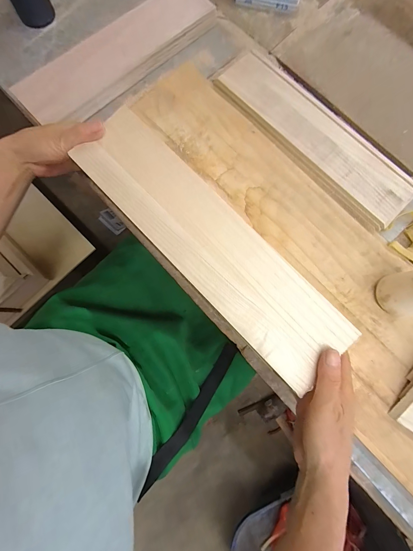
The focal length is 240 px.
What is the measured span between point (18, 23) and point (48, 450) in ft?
2.33

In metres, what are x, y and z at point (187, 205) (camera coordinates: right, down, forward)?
(-0.023, -0.083, 0.285)

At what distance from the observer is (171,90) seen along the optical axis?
43.2 centimetres

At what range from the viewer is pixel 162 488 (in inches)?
35.68

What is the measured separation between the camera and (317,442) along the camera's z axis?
227mm

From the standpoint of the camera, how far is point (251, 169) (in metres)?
0.41

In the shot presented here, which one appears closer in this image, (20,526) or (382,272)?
(20,526)

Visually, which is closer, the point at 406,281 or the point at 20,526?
the point at 20,526

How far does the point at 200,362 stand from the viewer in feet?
1.43

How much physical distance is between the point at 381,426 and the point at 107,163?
0.51 meters

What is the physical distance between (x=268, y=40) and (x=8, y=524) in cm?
72.6

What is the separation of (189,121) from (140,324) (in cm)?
35.9

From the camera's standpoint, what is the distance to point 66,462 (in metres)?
0.19

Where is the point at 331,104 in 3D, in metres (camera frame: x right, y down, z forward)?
(0.233, -0.319, 0.448)

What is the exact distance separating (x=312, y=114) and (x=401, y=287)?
32.0 cm

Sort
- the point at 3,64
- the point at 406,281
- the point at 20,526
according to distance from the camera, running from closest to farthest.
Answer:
the point at 20,526, the point at 406,281, the point at 3,64

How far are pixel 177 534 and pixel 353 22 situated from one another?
1.62m

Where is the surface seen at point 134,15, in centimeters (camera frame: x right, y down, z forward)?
(-13.1, -47.4, 43.9)

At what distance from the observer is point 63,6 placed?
0.48 metres

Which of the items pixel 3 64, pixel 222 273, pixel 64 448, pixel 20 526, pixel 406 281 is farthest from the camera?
pixel 3 64

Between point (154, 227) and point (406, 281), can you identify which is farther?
point (406, 281)

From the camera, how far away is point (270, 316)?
0.27 meters

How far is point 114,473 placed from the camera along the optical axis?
0.678ft
